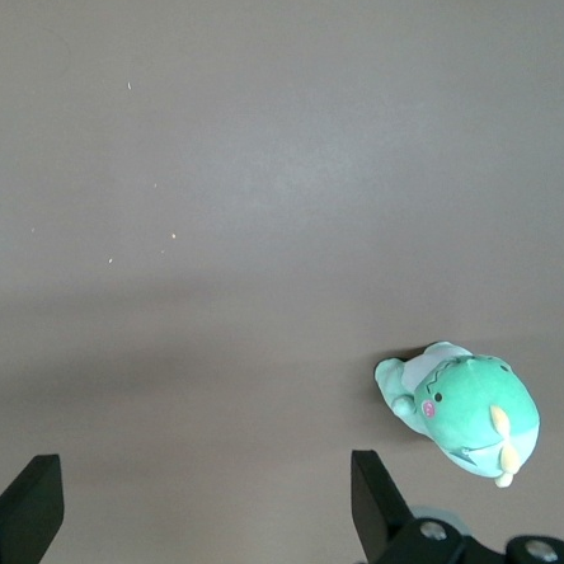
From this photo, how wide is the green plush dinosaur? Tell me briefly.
About 3.8 inches.
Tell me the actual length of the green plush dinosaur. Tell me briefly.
Around 5.8 inches, longest side.
